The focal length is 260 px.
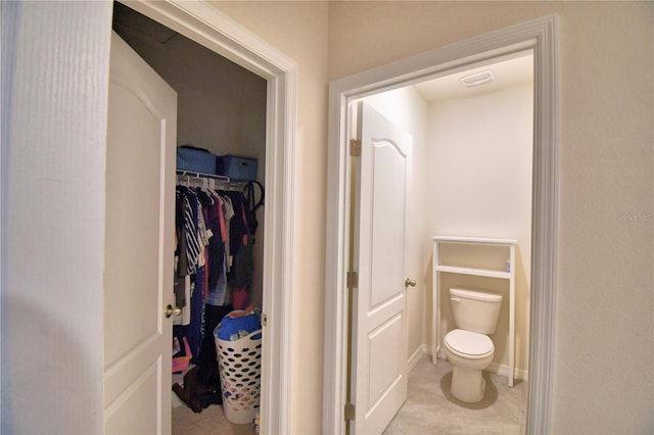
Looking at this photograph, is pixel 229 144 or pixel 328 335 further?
pixel 229 144

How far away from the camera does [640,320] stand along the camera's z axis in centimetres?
77

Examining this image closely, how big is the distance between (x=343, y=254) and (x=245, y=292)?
1.11 meters

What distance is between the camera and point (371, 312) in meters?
1.55

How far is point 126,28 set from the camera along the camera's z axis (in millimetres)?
1513

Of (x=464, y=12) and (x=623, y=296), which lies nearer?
(x=623, y=296)

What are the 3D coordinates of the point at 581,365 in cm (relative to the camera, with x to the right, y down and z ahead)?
(81, 47, 84)

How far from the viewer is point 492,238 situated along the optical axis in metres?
2.45

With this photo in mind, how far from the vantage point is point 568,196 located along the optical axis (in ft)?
2.82

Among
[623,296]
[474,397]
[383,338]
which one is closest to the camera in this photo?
[623,296]

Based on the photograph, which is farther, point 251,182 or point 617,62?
point 251,182

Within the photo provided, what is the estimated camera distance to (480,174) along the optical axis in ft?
8.36

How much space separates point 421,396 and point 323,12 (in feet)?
9.05

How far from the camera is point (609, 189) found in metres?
0.81

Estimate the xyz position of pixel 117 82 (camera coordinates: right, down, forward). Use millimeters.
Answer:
(-664, -428, 836)

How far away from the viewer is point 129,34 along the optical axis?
157 centimetres

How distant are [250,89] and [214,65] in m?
0.33

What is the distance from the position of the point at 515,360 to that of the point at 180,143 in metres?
3.45

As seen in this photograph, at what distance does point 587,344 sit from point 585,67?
0.88 metres

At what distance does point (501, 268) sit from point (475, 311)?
0.47 m

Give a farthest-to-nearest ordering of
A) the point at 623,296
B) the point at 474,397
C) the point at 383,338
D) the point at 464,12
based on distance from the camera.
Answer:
1. the point at 474,397
2. the point at 383,338
3. the point at 464,12
4. the point at 623,296

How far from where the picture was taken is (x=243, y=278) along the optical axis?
2.11 metres

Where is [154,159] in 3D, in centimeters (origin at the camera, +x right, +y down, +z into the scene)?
(-70, -23, 107)
